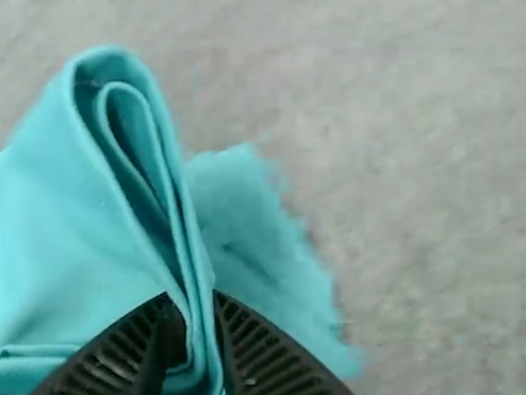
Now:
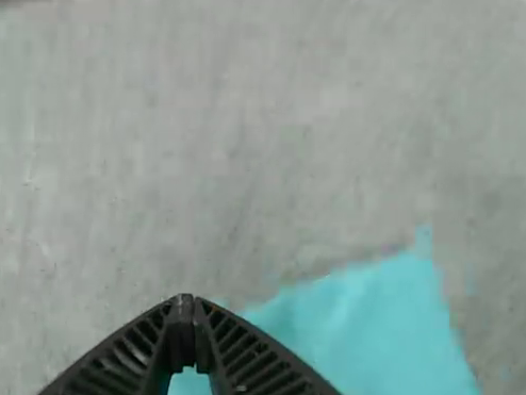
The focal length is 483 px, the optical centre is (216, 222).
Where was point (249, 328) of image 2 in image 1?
on the gripper
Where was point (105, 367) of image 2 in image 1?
on the gripper
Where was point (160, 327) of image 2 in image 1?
on the gripper
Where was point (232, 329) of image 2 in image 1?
on the gripper
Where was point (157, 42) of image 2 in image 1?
out of view
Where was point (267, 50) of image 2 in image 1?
out of view
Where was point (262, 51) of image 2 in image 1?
out of view
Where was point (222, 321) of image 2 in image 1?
on the gripper
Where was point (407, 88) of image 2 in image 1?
out of view
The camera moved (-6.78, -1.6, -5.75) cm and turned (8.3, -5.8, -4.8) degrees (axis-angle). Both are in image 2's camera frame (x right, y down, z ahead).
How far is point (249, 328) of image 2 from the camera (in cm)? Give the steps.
Same point in image 1: it moves with the camera, so can't triangulate
Depth by eye: about 11.2 cm
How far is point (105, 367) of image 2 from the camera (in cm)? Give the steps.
Same point in image 1: it moves with the camera, so can't triangulate
Depth by eye: about 9.9 cm
